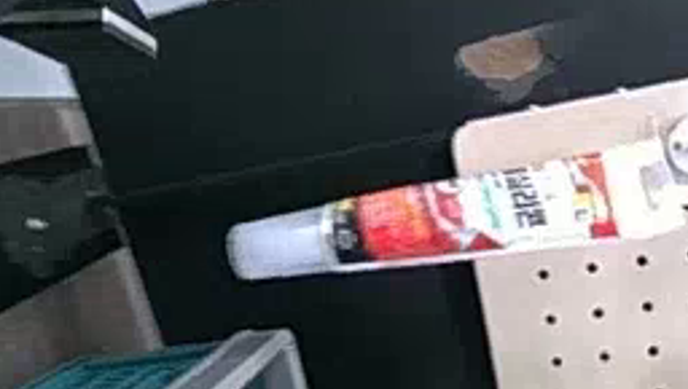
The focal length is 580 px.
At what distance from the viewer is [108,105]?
45.3 centimetres

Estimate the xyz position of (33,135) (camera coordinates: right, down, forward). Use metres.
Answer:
(-0.205, -0.038, 0.423)

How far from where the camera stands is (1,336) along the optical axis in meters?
0.364

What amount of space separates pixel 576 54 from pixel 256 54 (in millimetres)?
212

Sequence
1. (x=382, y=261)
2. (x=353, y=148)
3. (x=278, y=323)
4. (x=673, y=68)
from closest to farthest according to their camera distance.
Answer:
(x=382, y=261) → (x=673, y=68) → (x=353, y=148) → (x=278, y=323)

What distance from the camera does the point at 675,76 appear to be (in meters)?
0.338

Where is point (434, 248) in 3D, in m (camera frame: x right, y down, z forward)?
(0.041, 0.024, 0.260)

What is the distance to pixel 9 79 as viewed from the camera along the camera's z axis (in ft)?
1.383

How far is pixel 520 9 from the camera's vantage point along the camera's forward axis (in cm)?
36.1

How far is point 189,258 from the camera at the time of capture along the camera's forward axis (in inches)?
17.84

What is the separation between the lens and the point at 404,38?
385mm

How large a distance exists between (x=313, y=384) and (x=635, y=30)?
33.1 centimetres

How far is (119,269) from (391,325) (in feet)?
0.700

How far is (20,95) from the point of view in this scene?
42.4 cm

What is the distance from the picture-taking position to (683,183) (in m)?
0.309

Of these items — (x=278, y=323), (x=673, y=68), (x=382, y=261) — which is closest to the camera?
(x=382, y=261)

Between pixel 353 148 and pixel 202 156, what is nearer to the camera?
pixel 353 148

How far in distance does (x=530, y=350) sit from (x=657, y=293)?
0.276 ft

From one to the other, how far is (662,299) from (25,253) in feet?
1.265

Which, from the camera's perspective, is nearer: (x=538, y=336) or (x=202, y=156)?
(x=538, y=336)

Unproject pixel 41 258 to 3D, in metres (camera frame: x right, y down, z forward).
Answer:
(-0.187, 0.041, 0.388)

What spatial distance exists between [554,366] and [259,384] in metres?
0.186

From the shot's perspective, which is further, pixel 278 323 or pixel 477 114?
pixel 278 323
